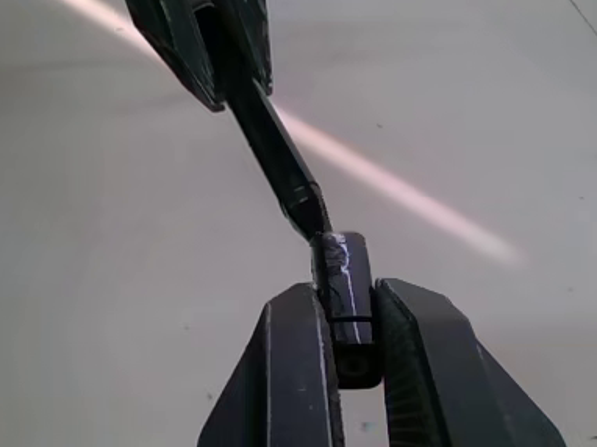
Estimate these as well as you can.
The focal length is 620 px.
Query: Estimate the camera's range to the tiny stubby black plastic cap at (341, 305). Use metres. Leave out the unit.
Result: 0.101
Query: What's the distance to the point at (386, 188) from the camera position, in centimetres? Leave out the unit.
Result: 29.2
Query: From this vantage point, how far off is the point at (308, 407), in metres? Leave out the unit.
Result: 0.066
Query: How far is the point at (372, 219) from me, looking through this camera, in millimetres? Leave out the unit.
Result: 279
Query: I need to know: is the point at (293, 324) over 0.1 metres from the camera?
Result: Nope.
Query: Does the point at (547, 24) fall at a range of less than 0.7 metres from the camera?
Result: Yep.
